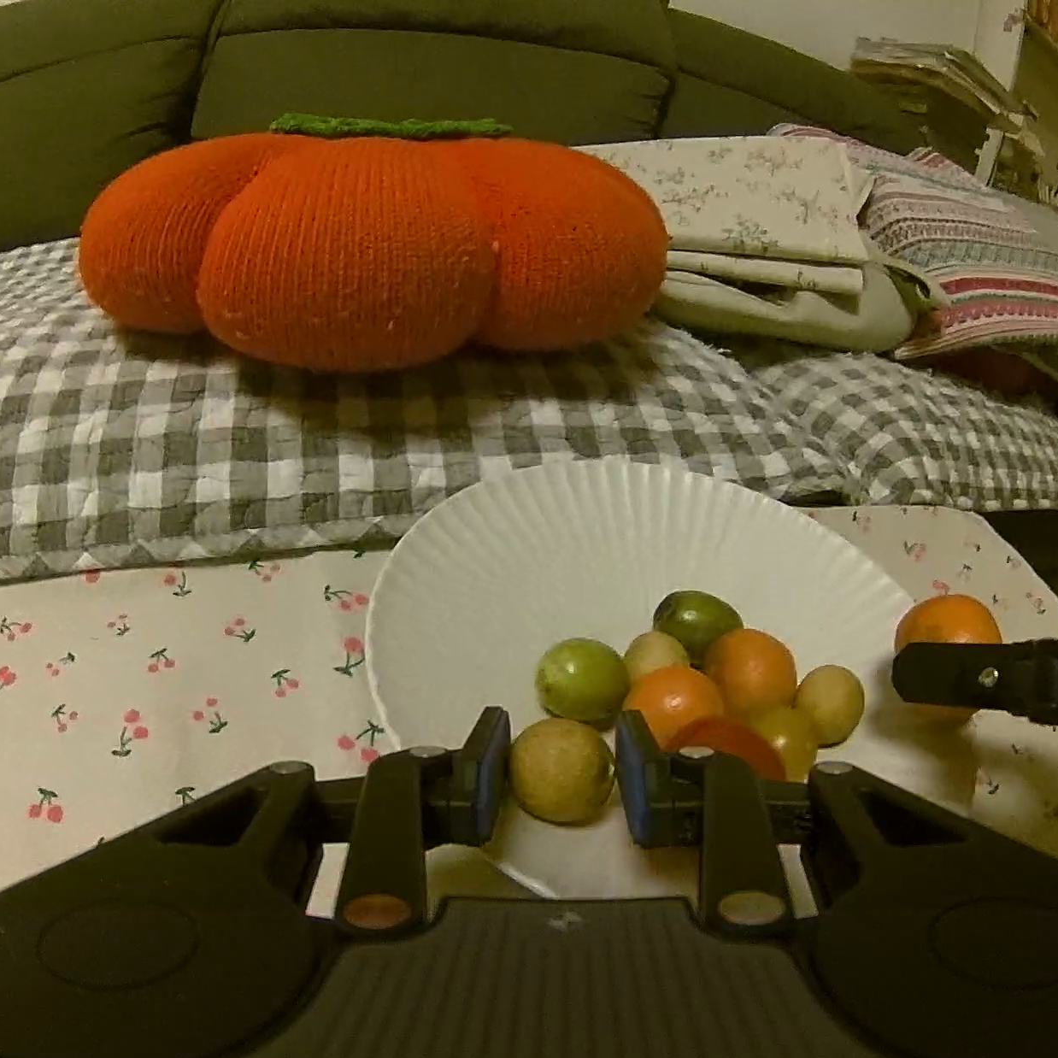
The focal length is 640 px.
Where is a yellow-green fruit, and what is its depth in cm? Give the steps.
Location: (560, 769)
Edge pixels: (547, 821), (574, 721)
Apparent span = √((574 - 547)² + (821 - 721)²) = 104 px
Physical span ≈ 2.6 cm
Distance from the camera = focal length × physical span / apparent span = 640 × 2.6 / 104 = 16.0 cm
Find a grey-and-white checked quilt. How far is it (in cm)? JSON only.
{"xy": [51, 441], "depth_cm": 20.8}
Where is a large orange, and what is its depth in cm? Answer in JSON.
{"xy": [678, 696], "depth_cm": 18.7}
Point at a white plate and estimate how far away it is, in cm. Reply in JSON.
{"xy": [526, 561], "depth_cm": 24.2}
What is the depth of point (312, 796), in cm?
9.2
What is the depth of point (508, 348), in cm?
29.3
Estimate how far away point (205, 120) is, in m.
0.512
